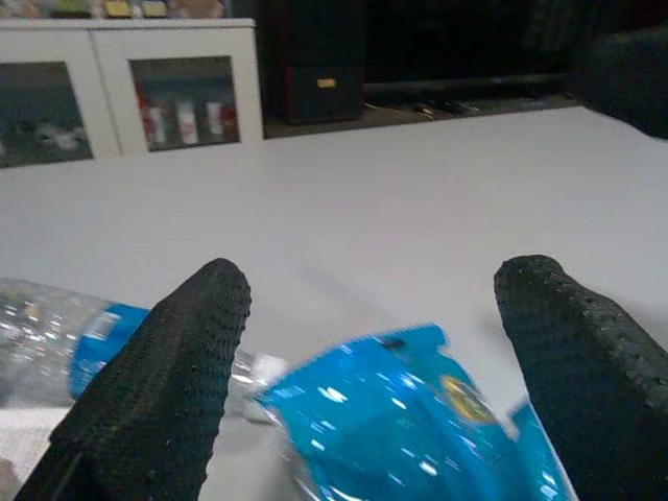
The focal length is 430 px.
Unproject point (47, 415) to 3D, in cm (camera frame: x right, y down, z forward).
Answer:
(-12.3, 6.9, 17.6)

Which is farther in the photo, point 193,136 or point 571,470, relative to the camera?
point 193,136

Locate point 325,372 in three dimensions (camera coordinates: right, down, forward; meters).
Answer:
(-0.004, 0.039, 0.135)

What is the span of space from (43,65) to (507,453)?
1.122m

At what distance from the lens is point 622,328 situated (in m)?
0.066

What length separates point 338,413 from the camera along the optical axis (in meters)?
0.122

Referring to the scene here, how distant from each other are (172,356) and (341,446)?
69 millimetres

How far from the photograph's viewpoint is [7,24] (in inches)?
33.17

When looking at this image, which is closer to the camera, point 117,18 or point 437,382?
point 437,382

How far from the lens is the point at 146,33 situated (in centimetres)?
93.3

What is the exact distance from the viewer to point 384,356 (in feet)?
0.477

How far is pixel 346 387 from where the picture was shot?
0.130m

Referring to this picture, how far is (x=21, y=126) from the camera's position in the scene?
36.61 inches

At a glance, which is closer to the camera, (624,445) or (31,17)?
(624,445)

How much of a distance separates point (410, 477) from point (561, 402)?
0.190 ft

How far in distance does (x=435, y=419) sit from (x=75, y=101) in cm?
110.1

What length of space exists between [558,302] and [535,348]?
14 mm

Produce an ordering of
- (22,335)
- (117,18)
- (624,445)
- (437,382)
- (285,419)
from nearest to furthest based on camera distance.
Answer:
(624,445) → (285,419) → (437,382) → (22,335) → (117,18)

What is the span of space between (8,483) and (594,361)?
7.79 inches

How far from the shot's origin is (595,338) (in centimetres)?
6.6

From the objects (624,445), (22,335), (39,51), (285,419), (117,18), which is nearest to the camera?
(624,445)

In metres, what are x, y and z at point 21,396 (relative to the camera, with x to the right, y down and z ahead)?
(-0.141, 0.064, 0.186)

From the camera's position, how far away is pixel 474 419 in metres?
0.134
